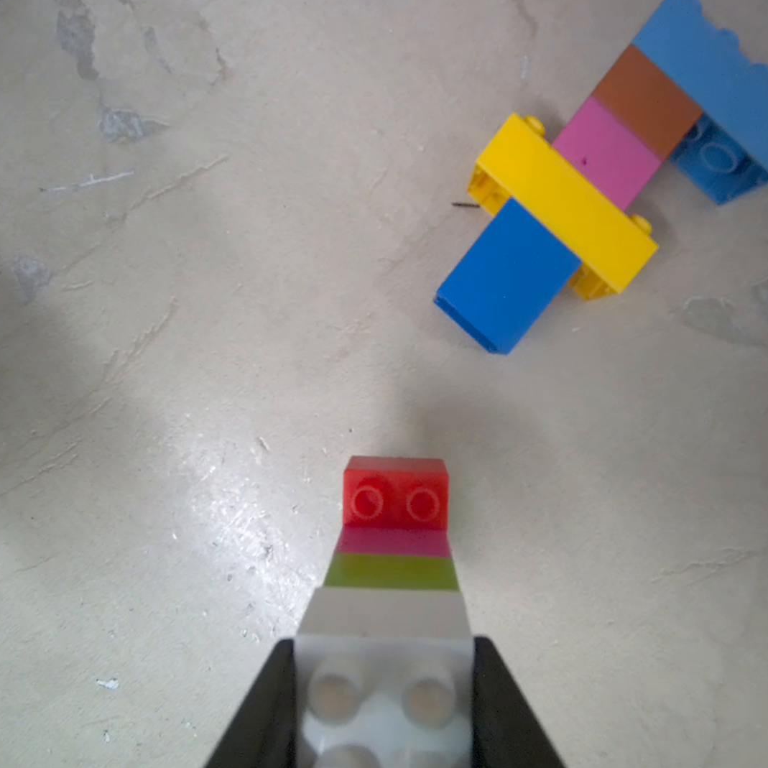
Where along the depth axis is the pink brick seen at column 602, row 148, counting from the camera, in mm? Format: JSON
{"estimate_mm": 158}

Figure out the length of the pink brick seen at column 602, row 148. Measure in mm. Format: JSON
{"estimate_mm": 31}

